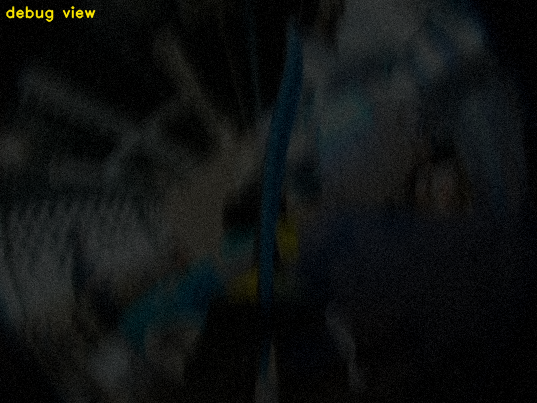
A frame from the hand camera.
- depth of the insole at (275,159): 6.9 cm
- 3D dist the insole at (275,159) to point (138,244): 838.3 cm
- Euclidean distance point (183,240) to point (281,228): 269.6 cm
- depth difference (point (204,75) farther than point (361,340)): 400.4 cm
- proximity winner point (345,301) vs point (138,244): Point (345,301)
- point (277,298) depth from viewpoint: 7.8 cm
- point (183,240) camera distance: 251.0 cm
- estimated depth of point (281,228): 21.6 cm
